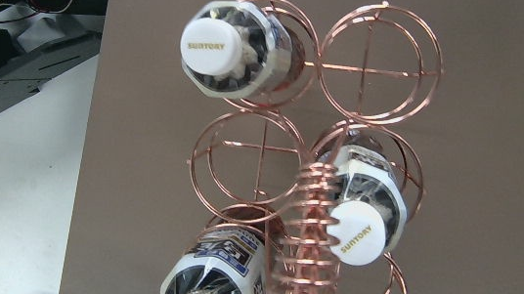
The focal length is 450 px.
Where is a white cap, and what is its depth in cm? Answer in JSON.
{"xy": [360, 231], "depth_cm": 28.0}
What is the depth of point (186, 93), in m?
0.490
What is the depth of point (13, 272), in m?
0.644
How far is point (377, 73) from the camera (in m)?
0.461
